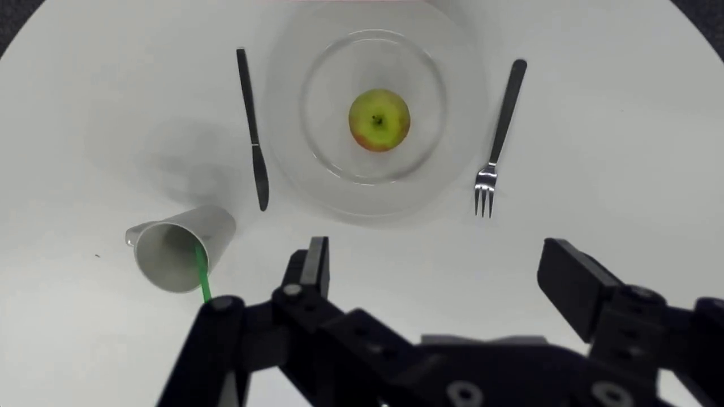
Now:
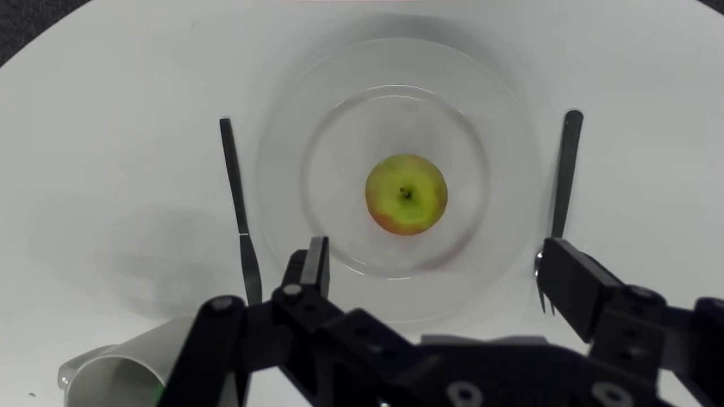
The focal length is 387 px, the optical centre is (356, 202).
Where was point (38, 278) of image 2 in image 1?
[94, 170]
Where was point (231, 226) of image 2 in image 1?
[244, 138]
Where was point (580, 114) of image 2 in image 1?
[525, 63]
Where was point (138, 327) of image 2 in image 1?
[174, 211]
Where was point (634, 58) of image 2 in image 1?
[574, 17]
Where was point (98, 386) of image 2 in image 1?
[153, 246]
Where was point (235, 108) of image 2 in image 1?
[247, 40]
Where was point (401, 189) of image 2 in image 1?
[373, 116]
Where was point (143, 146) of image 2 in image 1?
[173, 68]
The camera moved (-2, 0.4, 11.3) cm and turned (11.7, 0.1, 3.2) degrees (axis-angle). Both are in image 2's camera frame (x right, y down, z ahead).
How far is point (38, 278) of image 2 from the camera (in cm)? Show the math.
Match in image 1: (94, 170)
Lens distortion: small
Without the rotation = (94, 170) rotated by (-11.7, -0.1, -3.2) degrees = (92, 264)
Parallax in x = 92 − 38 = 54 px
Pixels from centre = 92 − 356 = -264 px
Depth = (focal length × move right − pixels from centre × move ahead) / parallax = (387 × (-2) − (-264) × 11.3) / 54 = (-774 − (-2983.2)) / 54 = 2209.2 / 54 = 40.9 cm
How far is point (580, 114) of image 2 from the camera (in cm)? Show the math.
Match in image 1: (525, 63)
Lens distortion: small
Without the rotation = (525, 63) rotated by (-11.7, -0.1, -3.2) degrees = (510, 139)
Parallax in x = 510 − 580 = -70 px
Pixels from centre = 510 − 356 = 154 px
Depth = (focal length × move right − pixels from centre × move ahead) / parallax = (387 × (-2) − 154 × 11.3) / (-70) = (-774 − 1740.2) / (-70) = -2514.2 / (-70) = 35.9 cm
